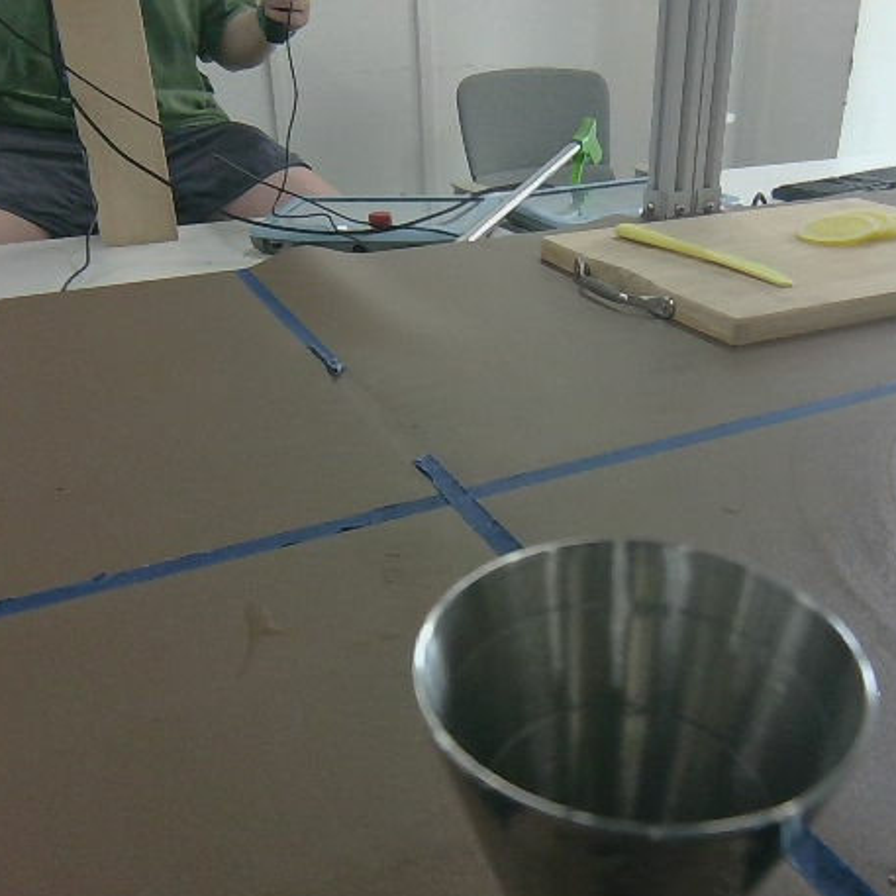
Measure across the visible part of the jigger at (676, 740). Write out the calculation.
Real size ~ 5.5 cm
Edge pixels: (434, 740), (863, 740)
Size in pixels = 863 - 434 = 429 px
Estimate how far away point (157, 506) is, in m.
0.36
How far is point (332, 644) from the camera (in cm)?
28.6
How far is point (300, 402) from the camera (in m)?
0.46
